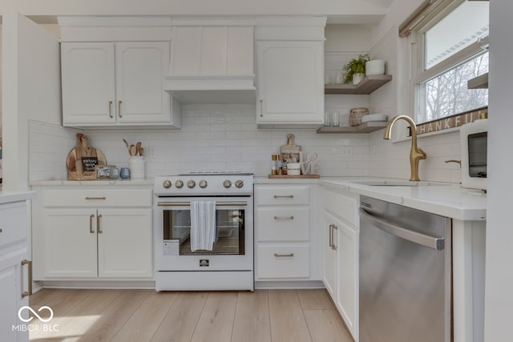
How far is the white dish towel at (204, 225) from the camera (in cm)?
230.1
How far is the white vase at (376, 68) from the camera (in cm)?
253.1
